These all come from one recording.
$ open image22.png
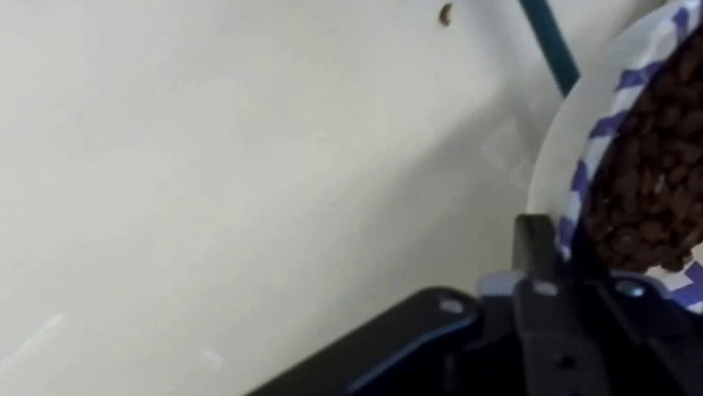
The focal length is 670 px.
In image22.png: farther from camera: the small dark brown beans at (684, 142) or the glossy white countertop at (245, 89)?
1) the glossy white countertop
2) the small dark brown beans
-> 1
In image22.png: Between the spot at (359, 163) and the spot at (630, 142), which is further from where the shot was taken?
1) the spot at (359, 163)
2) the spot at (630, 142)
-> 1
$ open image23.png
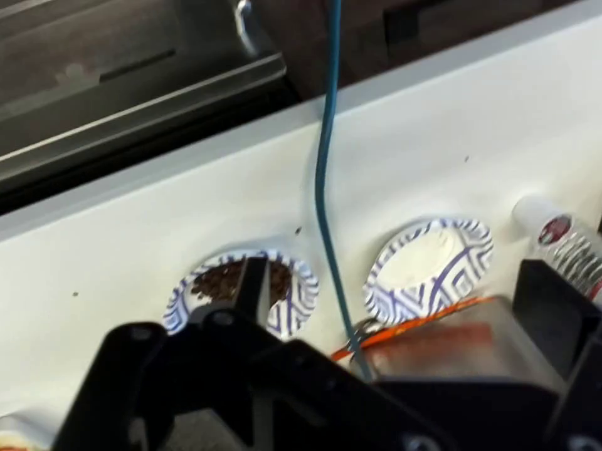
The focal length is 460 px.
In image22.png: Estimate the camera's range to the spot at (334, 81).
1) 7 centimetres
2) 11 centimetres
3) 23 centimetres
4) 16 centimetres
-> 3
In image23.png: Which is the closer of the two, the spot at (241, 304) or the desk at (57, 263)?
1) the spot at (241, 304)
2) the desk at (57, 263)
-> 1
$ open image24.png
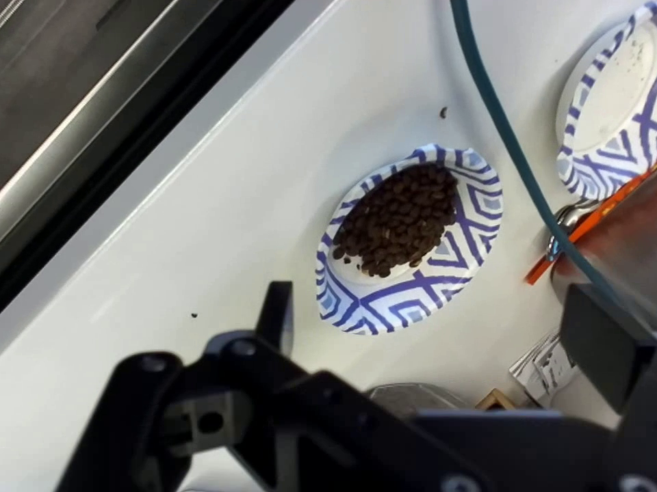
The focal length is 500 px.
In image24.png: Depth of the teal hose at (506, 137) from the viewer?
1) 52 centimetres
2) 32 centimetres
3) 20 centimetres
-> 2
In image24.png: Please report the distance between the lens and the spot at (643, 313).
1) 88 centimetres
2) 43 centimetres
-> 2
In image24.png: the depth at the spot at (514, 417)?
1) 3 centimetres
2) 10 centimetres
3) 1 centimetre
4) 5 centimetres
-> 2
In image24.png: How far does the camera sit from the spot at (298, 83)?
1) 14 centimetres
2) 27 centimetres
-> 2
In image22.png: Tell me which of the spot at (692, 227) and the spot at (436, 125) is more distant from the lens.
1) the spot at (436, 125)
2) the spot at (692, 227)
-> 1
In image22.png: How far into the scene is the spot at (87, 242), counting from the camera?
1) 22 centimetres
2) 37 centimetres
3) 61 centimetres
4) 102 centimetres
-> 1
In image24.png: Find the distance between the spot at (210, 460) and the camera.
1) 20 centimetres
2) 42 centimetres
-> 2
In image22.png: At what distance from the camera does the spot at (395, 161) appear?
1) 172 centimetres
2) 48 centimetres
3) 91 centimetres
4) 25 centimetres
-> 4
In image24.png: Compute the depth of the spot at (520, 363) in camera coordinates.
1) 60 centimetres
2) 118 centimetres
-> 1
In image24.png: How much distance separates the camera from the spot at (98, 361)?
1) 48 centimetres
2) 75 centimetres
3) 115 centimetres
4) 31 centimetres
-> 4
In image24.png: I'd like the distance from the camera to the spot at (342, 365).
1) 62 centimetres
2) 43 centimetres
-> 2
